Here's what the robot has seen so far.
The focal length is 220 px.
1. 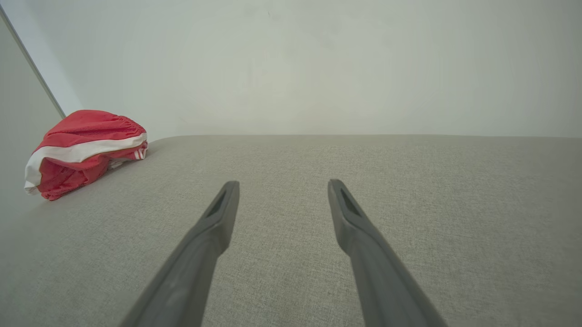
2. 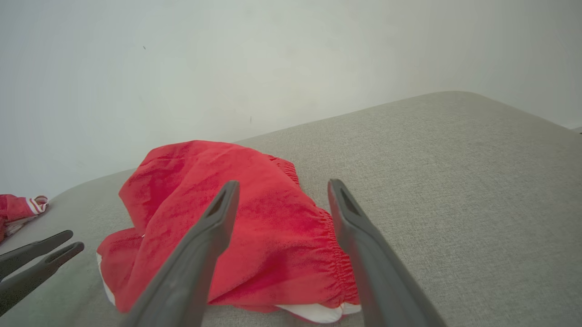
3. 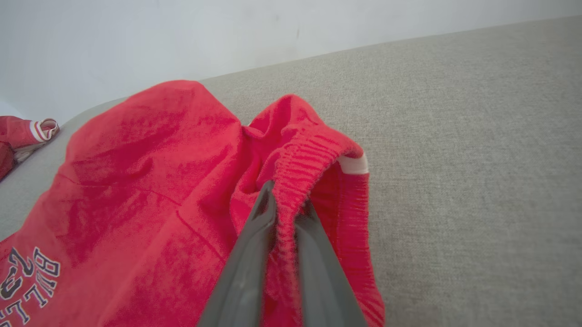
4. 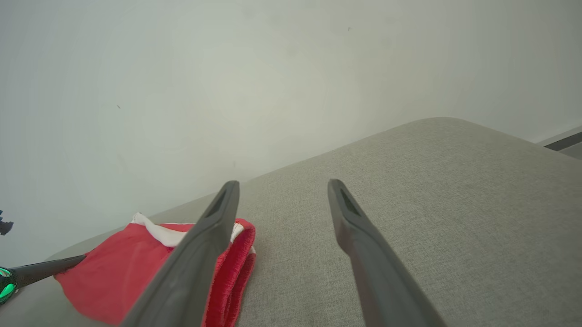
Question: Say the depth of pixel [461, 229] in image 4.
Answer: 20.5 cm

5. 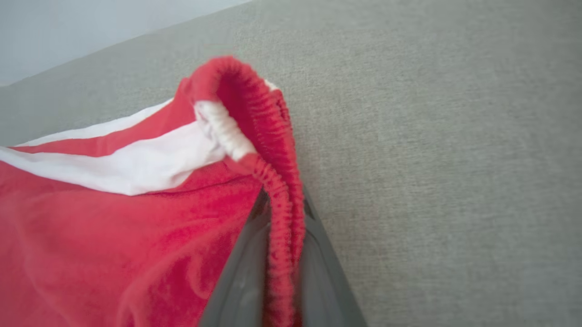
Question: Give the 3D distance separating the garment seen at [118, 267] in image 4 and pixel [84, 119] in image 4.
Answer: 47.6 cm

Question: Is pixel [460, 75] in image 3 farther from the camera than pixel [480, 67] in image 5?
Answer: Yes

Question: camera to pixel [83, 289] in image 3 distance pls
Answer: 14.0 cm

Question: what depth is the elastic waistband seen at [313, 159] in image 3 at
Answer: 9.0 cm

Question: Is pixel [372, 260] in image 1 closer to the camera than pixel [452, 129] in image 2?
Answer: Yes

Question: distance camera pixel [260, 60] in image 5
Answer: 18.9 cm

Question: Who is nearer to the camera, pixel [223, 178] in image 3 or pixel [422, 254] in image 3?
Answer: Pixel [422, 254] in image 3

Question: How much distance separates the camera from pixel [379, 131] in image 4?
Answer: 60.2 cm

